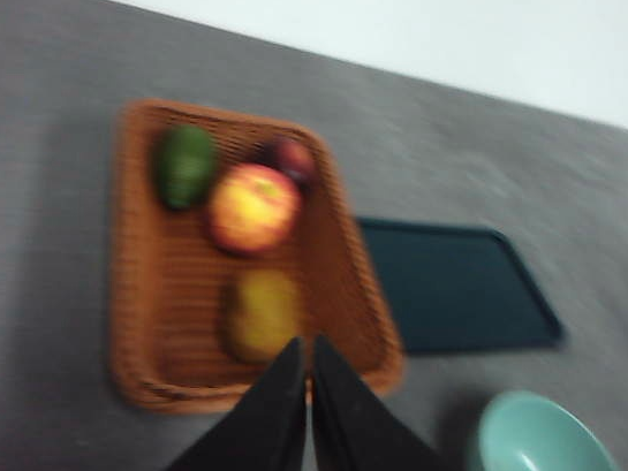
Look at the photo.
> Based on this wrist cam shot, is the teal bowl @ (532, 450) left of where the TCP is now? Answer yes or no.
no
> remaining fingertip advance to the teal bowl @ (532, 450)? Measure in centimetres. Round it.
22 cm
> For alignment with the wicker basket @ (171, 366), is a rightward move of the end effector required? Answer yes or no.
no
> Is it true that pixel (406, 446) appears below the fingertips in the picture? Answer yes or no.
yes
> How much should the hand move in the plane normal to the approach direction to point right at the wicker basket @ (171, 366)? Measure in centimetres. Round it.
left by 10 cm, down by 15 cm
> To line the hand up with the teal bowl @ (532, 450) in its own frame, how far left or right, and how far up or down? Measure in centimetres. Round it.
right by 18 cm, down by 24 cm
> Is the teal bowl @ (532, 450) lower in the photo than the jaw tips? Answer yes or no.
yes
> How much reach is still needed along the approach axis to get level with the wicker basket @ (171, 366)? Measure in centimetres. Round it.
20 cm
